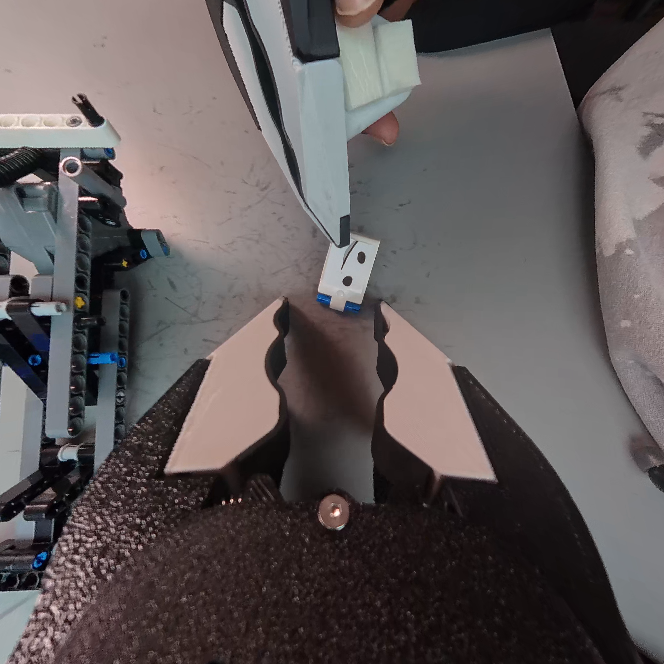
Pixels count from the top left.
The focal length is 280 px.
Prompt: Tell me which of the point at (x=552, y=223) and the point at (x=108, y=251) sits nearer to the lens.
Response: I'd say the point at (x=108, y=251).

Prompt: What distance is the point at (x=384, y=292) from the camera at in cm?
Response: Its depth is about 15.7 cm.

Prompt: From the camera, how far is the point at (x=629, y=420) in cm?
Response: I'd say 14.3 cm.

